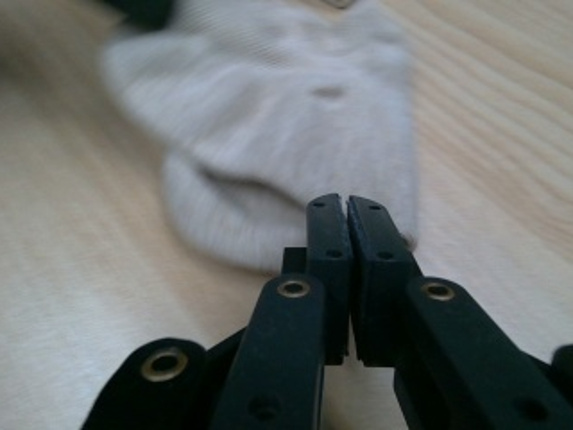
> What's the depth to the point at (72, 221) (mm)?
Roughly 122 millimeters.
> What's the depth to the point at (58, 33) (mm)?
Roughly 167 millimeters.
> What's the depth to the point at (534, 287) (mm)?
Roughly 106 millimeters.
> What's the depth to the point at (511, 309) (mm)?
Roughly 103 millimeters.
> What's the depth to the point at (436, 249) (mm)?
Roughly 112 millimeters.
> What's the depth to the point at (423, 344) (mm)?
Roughly 60 millimeters.
